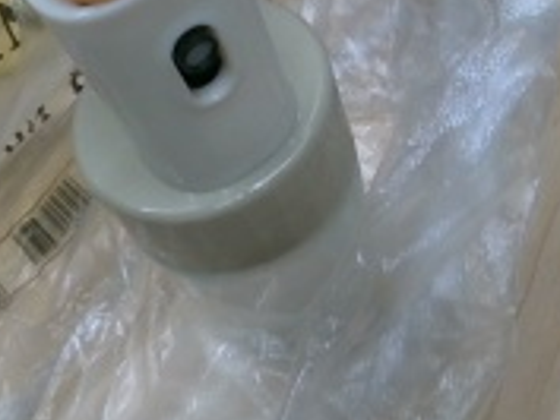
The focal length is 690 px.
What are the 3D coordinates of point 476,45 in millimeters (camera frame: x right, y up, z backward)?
(51, 43, -186)

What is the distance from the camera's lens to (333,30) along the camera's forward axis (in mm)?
271

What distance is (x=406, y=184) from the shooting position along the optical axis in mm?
178

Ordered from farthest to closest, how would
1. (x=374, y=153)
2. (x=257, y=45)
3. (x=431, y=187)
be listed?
(x=374, y=153), (x=431, y=187), (x=257, y=45)

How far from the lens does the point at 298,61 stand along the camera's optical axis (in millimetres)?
141

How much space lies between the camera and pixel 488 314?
0.635ft

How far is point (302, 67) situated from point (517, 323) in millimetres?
119

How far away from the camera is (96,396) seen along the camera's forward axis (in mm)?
228

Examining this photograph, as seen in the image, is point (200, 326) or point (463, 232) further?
point (200, 326)

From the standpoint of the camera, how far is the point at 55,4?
0.096m

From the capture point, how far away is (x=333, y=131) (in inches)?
5.73

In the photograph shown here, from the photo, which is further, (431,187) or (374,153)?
(374,153)

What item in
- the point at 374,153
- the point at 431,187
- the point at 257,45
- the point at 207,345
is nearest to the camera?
the point at 257,45

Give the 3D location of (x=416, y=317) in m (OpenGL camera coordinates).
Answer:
(0.037, -0.029, -0.192)

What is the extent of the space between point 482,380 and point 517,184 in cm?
6.3

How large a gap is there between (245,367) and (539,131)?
0.370 ft

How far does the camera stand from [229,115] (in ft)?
0.396

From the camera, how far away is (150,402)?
0.735 ft

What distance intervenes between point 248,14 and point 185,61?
0.046ft

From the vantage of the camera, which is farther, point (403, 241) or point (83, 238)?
point (83, 238)

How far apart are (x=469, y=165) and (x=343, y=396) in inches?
3.19

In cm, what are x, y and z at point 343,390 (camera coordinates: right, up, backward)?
(1.9, -5.5, -21.3)

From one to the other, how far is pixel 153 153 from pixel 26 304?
15.0 centimetres
